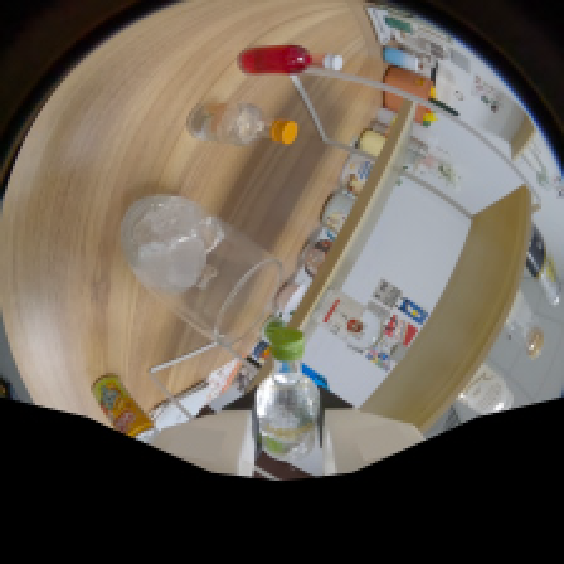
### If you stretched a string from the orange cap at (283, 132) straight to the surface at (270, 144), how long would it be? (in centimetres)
15.9 centimetres

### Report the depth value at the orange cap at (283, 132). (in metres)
0.119 metres

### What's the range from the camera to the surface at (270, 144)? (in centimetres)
25.2 centimetres

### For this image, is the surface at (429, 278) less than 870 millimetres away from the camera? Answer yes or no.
no

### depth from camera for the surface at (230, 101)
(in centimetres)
11.9 centimetres

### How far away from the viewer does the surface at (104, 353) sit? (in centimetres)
18.4 centimetres

